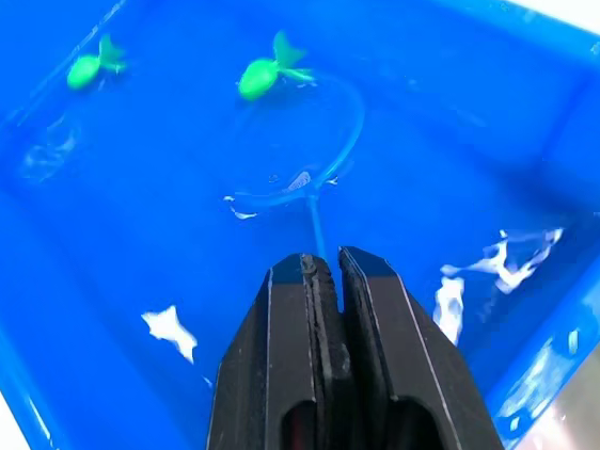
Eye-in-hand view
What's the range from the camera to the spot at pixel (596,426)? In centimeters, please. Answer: ~12.4 cm
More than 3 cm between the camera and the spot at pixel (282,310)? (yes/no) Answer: yes
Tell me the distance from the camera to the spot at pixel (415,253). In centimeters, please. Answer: ~15.5 cm
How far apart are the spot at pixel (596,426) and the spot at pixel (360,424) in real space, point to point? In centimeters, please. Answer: ~10.6 cm
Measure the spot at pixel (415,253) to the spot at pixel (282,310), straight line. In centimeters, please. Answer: ~9.9 cm
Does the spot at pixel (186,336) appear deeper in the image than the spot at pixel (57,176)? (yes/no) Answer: no
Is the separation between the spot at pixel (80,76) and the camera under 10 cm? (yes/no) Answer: no
